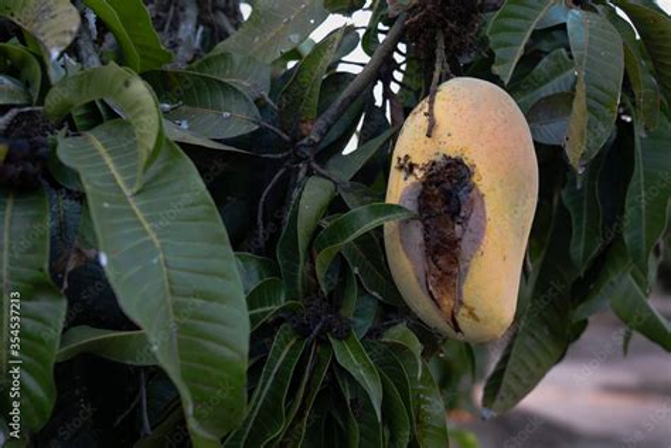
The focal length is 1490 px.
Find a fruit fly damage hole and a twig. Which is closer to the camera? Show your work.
Fruit fly damage hole: at (448, 230), depth ≈ 69.6 cm
Twig: at (356, 85), depth ≈ 78.8 cm
Depths: 69.6 < 78.8
Closer: fruit fly damage hole
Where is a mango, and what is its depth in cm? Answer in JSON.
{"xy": [462, 209], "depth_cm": 69.3}
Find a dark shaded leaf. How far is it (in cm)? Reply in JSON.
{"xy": [593, 84], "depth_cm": 72.1}
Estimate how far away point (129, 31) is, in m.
0.766
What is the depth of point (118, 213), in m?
0.620
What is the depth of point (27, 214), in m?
0.653
